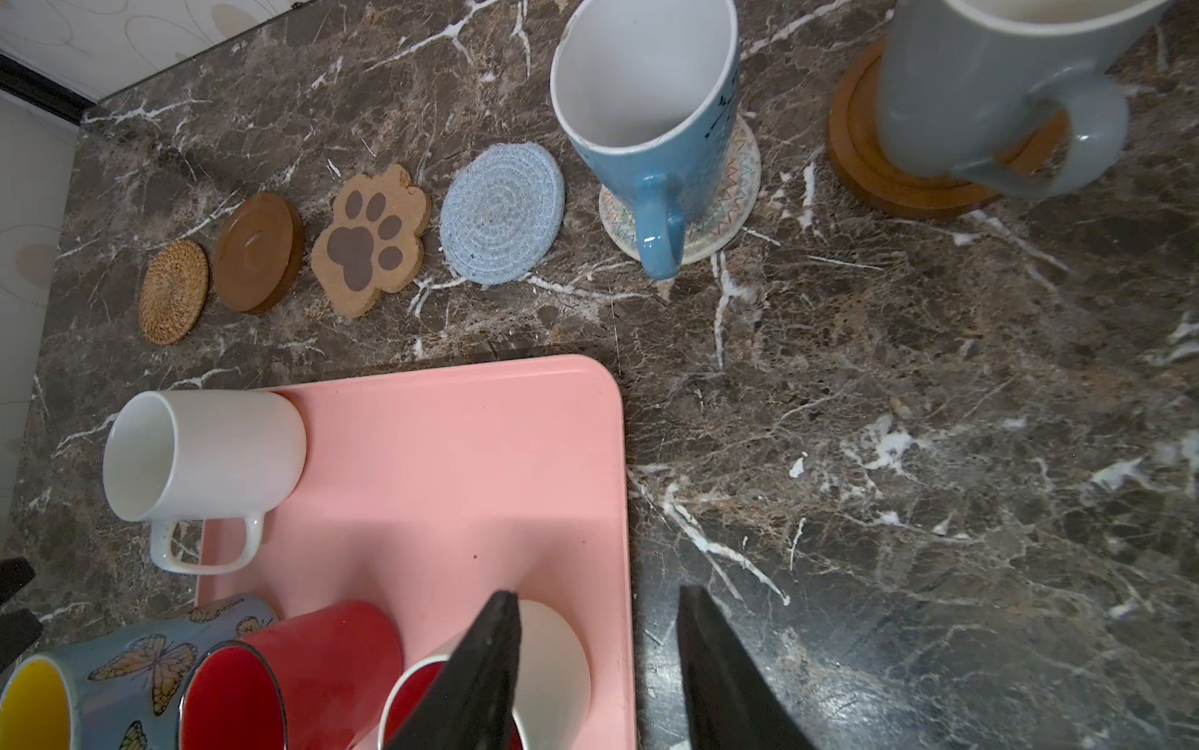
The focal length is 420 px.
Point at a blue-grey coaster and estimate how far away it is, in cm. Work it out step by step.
Location: (501, 209)
Opposite edges: (502, 144), (502, 282)
Size in the image = 282 − 144 = 138 px
Physical size ≈ 10.4 cm
Depth = focal length × physical size / size in the image = 420 × 10.4 / 138 = 31.7 cm
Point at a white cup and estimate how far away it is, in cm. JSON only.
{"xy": [206, 454], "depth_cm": 28.2}
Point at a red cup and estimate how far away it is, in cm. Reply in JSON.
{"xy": [293, 685], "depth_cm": 22.7}
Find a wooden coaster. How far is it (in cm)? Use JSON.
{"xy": [172, 285], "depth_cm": 44.1}
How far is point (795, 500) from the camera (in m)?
0.234
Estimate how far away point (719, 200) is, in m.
0.263
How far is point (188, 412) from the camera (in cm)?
28.2
